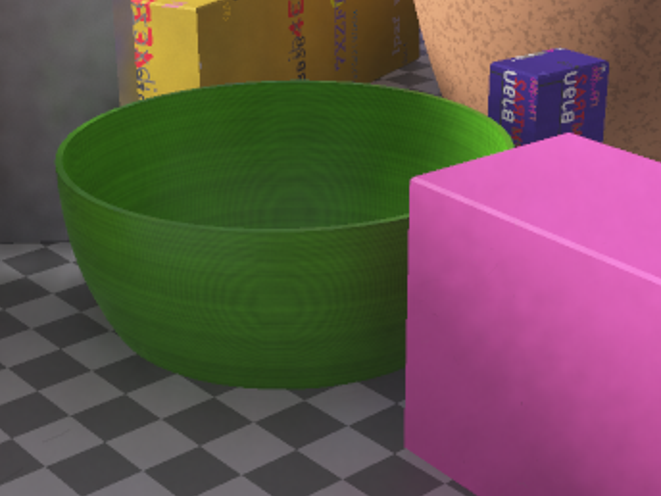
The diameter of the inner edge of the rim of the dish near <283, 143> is 4.9 inches.
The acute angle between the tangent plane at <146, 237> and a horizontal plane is 89 degrees.
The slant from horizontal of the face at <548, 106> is 90 degrees.
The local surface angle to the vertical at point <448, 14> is 14 degrees.
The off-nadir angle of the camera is 66 degrees.
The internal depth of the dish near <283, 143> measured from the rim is 1.9 inches.
